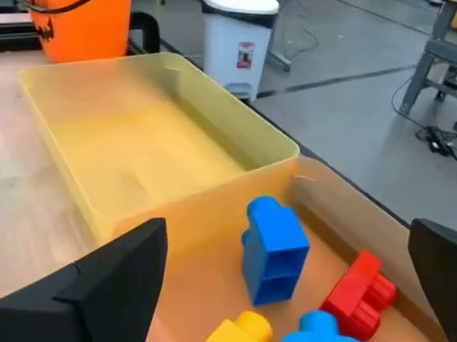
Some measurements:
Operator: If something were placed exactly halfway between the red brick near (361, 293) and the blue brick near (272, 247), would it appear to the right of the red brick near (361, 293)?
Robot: No.
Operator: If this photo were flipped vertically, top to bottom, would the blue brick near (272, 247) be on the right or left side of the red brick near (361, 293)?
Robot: Left.
